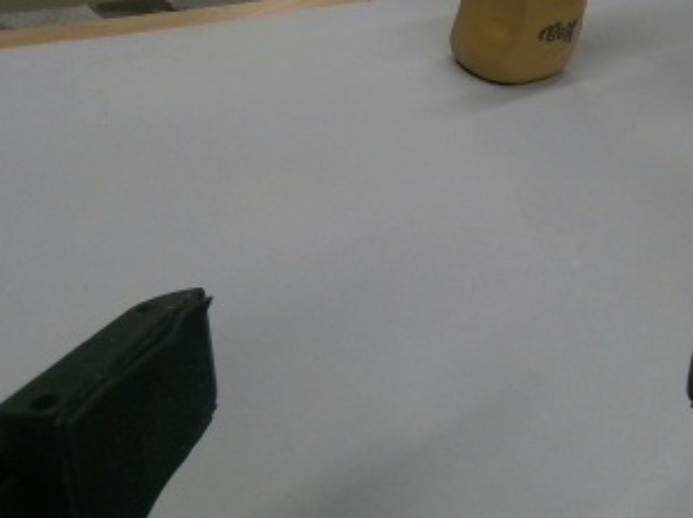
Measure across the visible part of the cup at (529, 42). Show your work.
Physical size ≈ 7.8 cm
Edges: (452, 42), (574, 42)
Apparent size = 574 - 452 = 122 px
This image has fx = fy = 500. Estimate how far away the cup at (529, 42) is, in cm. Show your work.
Depth = focal length * physical size / apparent size = 500 * 7.8 / 122 = 32.0 cm
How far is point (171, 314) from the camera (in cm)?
7.7
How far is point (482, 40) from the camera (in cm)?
31.0
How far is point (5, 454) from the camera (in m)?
0.06
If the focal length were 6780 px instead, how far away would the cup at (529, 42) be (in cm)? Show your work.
Depth = focal length * physical size / apparent size = 6780 * 7.8 / 122 = 433.5 cm
